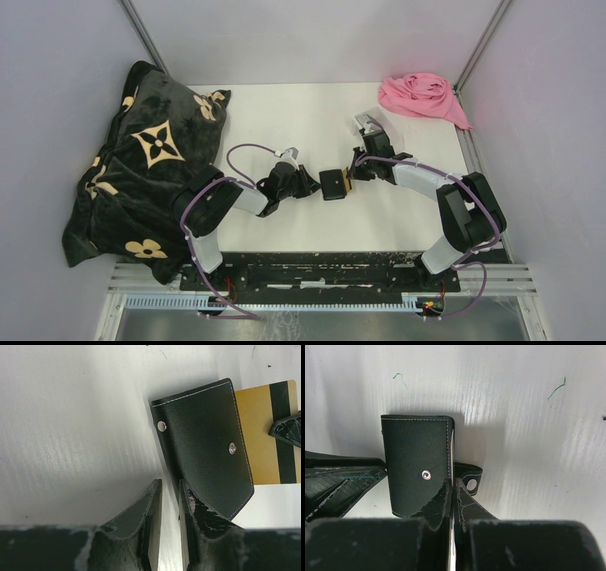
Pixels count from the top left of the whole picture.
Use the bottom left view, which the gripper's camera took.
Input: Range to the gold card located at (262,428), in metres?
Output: 0.184
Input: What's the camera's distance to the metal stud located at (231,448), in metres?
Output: 0.176
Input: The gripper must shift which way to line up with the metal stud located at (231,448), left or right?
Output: right
